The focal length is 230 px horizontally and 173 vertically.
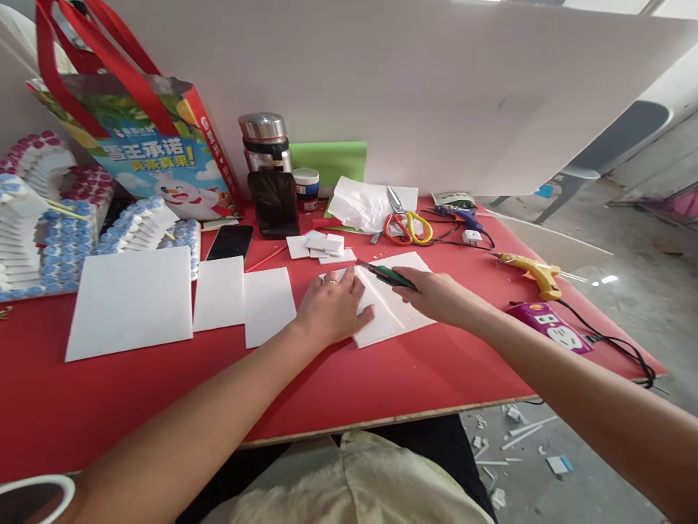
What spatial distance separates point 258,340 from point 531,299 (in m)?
0.473

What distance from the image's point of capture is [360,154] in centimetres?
43.4

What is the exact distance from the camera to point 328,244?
44.0 cm

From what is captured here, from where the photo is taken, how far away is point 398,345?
33.1 cm

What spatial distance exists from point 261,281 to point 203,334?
0.428ft

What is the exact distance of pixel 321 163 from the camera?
463 millimetres

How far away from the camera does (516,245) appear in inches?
21.37

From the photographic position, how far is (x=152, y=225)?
1.181 ft

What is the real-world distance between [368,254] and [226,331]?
303 millimetres

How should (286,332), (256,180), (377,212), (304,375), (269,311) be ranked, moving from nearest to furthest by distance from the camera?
(286,332)
(304,375)
(269,311)
(377,212)
(256,180)

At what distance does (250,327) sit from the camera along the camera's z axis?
32.3 centimetres

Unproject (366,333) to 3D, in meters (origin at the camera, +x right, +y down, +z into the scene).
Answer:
(0.025, 0.139, 0.331)

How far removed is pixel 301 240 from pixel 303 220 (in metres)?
0.095

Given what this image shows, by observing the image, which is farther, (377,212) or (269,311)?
(377,212)

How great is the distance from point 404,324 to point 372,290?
8.5cm

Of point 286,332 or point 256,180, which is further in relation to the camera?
point 256,180

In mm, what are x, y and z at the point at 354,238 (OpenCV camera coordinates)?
(11, -66, 492)

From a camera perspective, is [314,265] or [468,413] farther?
[468,413]

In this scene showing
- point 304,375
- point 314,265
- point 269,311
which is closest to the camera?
point 304,375

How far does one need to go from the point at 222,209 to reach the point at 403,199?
0.403 meters

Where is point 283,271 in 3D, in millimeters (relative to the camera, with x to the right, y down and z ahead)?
(-121, 24, 405)

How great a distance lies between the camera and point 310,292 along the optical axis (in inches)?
12.67

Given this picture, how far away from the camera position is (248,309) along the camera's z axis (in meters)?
0.344
